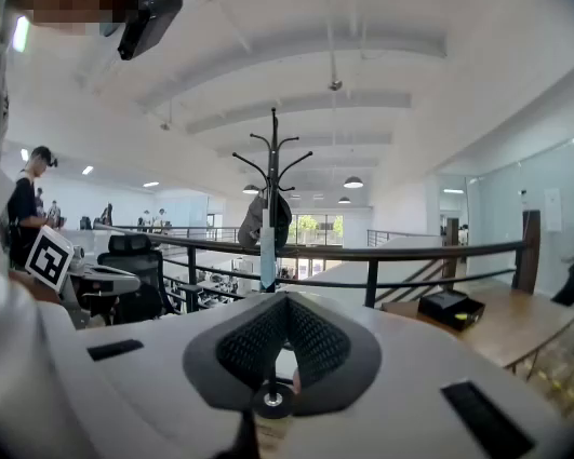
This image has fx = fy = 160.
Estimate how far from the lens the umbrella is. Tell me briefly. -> Roughly 0.711 metres from the viewpoint.
